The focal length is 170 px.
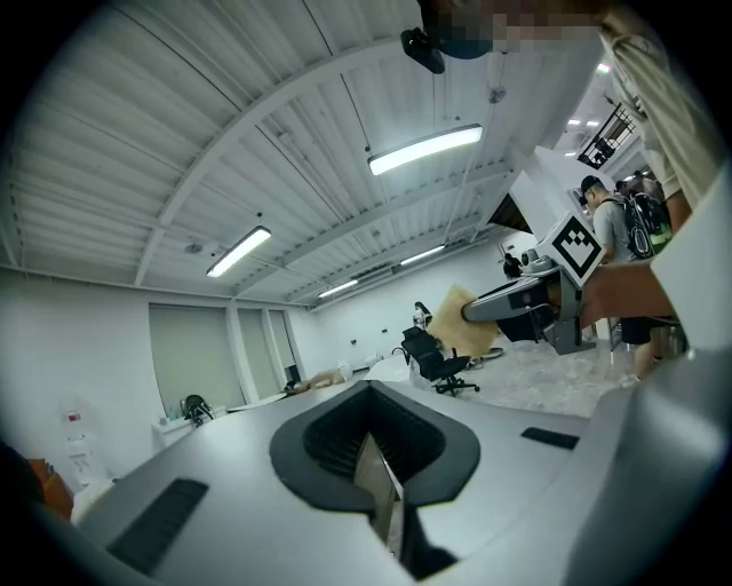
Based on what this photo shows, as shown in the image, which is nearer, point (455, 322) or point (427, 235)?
point (455, 322)

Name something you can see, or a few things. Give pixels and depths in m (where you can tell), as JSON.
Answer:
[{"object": "tan sponge", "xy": [458, 327], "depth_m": 0.216}, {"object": "person", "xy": [606, 228]}, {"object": "black office chair", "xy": [432, 357], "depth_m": 2.118}, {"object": "long ceiling light", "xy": [426, 150], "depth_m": 1.256}]

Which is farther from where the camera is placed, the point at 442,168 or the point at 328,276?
the point at 328,276

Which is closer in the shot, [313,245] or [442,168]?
[442,168]

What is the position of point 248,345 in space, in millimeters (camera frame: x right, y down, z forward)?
(-2604, 1101, 3290)

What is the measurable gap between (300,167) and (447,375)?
2851mm

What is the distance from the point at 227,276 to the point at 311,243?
5.663 ft

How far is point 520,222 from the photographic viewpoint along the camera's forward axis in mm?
3116

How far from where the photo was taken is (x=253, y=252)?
2.40 metres

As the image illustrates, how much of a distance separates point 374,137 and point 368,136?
2.48 inches

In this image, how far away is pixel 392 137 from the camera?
4.444 feet

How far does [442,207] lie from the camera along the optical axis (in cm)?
285.2

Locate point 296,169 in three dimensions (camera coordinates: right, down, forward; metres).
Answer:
(-0.686, -1.234, 1.402)

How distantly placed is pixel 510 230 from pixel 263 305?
23.275ft

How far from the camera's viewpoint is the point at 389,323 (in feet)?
15.29

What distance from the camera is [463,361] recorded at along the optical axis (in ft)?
6.51

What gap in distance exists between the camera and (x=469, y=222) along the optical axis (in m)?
3.41

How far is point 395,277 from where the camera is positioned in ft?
14.97
